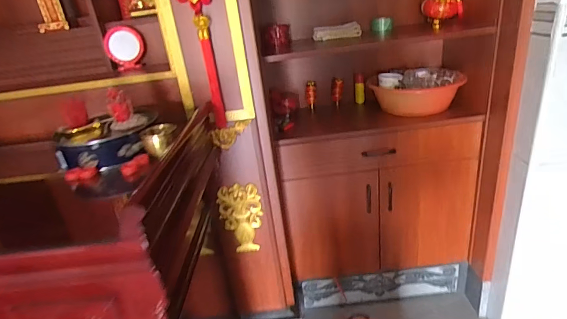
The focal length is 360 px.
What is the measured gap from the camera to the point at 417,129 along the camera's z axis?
1.36m

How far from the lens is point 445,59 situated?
1560 mm

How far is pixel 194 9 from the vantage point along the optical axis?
99.3 cm

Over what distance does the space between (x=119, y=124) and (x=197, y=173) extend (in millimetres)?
230

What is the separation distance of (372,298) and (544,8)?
1302 millimetres

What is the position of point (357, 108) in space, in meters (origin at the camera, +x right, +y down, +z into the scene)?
(0.346, -0.238, 1.675)

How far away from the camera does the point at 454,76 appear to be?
141.4 cm

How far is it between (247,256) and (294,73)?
2.625 feet

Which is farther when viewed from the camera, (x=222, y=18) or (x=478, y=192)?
(x=478, y=192)

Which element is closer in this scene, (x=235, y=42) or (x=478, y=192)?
(x=235, y=42)

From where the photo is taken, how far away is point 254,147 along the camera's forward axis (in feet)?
3.92

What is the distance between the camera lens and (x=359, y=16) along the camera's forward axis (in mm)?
1539

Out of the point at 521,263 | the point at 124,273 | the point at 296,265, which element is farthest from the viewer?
the point at 296,265

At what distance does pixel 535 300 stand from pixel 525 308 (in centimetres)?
4.9

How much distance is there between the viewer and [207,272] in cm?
139.1

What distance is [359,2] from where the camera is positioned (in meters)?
1.52

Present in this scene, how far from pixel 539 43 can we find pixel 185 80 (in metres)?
1.06

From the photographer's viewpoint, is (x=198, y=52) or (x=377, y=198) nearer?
(x=198, y=52)

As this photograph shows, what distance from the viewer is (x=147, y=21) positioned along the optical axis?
4.191 ft

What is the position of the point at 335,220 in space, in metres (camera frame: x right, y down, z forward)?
(0.221, 0.258, 1.506)

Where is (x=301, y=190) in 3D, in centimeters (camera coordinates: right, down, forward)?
(7.1, 12.4, 143.8)

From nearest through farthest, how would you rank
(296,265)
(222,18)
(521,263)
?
(222,18), (521,263), (296,265)

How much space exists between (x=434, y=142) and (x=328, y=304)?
88.6 cm
